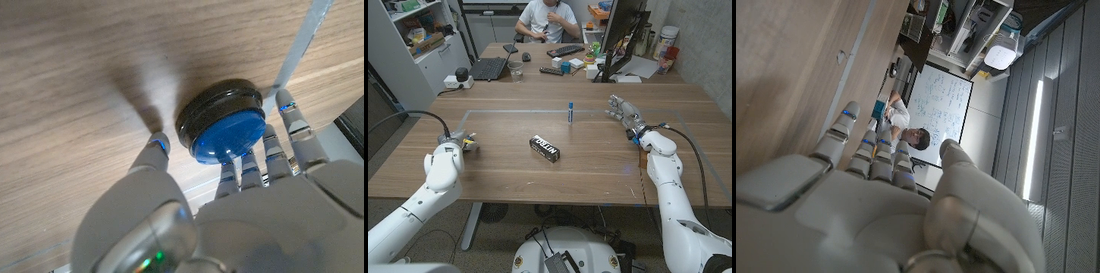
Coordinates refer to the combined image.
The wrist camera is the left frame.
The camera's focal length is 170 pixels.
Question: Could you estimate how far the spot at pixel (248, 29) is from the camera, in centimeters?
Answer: 10.4 centimeters from the camera.

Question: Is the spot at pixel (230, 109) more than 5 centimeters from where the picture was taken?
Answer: Yes.

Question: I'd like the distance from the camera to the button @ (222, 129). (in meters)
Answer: About 0.128 meters.

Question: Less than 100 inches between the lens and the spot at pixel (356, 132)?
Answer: Yes.

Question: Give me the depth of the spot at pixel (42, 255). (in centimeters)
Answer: 37.5 centimeters, roughly.

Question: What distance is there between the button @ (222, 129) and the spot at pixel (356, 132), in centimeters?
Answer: About 200.4 centimeters.

